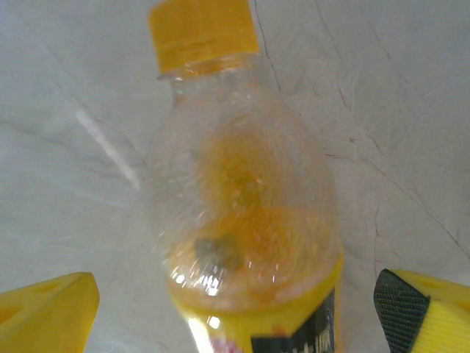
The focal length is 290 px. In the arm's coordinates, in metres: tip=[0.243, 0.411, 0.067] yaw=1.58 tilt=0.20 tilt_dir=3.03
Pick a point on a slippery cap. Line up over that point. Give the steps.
Slippery cap: pixel (193, 31)
Going straight down, the gripper lands at: (236, 286)
Error right in the picture ≈ -0.010 m
Error up in the picture ≈ 0.075 m
Picture right, in the arm's axes = (cos(yaw), sin(yaw)) = (cos(1.58), sin(1.58)) = (-0.009, 1.000)
Picture up, in the arm's axes = (-sin(yaw), cos(yaw)) = (-1.000, -0.009)
Move = error right × picture right + error up × picture up = -0.010 × (-0.009, 1.000) + 0.075 × (-1.000, -0.009) = (-0.075, -0.011) m
Target = tip + move = (0.243, 0.411) + (-0.075, -0.011) = (0.168, 0.400) m
Length of the move = √((-0.075)² + (-0.011)²) = 0.076 m
Lined up to begin with (within 0.02 m)? 0.076 ≥ 0.02, so no
